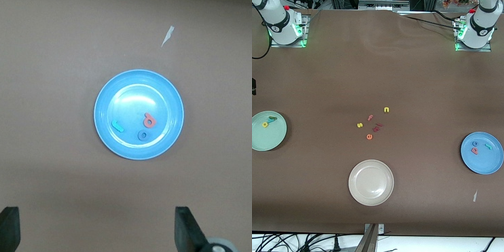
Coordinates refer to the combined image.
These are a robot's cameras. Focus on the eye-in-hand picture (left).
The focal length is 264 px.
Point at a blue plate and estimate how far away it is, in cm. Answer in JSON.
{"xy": [129, 92], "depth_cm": 59.3}
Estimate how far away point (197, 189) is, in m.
0.607
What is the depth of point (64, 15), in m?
0.590
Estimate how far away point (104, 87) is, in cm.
57.2
